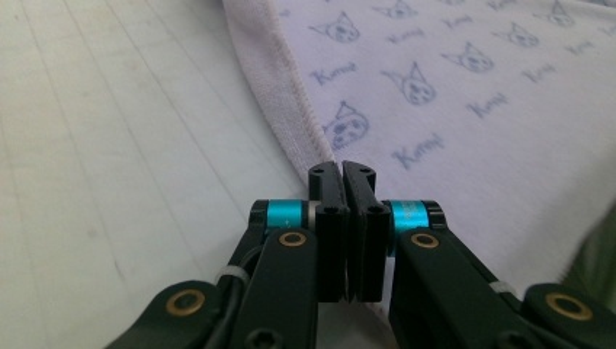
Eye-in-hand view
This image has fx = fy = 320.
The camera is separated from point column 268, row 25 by 5.8 in.
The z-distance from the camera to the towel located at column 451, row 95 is 6.4 in.
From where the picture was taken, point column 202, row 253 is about 4.0 in away.
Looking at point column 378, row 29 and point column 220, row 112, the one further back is point column 378, row 29.
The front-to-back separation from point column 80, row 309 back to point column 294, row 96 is 1.5 in.
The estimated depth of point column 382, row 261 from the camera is 3.0 in.
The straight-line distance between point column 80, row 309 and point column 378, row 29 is 7.5 in.
